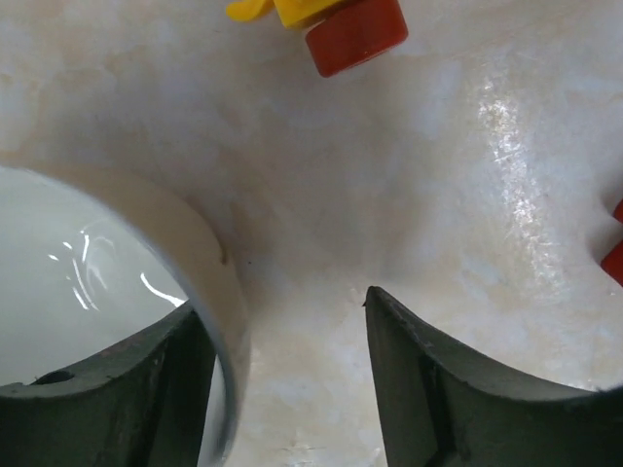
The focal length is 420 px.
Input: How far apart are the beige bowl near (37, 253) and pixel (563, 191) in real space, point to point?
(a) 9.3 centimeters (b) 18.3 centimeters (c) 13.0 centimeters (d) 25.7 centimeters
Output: b
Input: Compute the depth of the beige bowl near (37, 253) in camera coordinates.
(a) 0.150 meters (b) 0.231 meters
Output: a
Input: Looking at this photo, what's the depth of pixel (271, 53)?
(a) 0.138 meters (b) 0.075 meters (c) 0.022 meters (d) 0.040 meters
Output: a
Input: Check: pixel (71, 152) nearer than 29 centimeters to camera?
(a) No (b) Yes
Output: b
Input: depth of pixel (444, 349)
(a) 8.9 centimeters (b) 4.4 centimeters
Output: a
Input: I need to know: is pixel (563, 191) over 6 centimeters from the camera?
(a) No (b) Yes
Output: b
